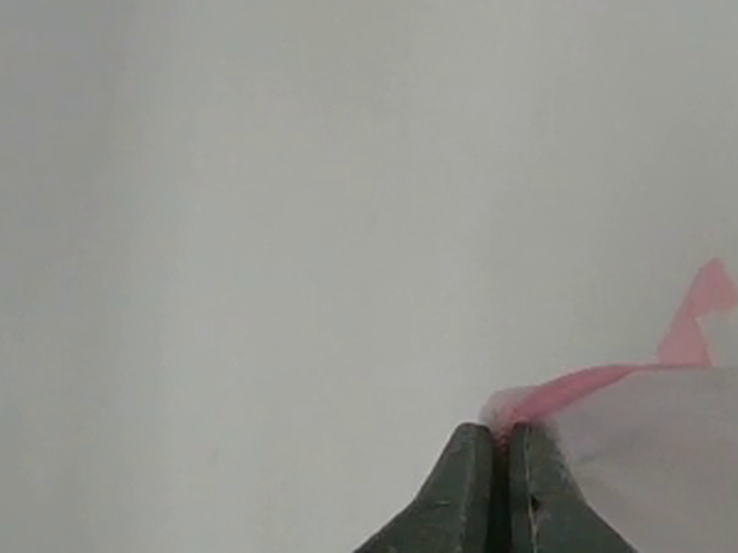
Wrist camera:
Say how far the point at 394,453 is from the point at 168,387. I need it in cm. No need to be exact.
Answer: 14cm
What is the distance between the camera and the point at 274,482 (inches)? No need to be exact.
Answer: 17in
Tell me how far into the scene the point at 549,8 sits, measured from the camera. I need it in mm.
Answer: 391mm
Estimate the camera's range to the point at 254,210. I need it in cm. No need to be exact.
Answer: 47cm
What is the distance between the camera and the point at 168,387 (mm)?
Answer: 486mm
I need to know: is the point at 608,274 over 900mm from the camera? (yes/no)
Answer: No
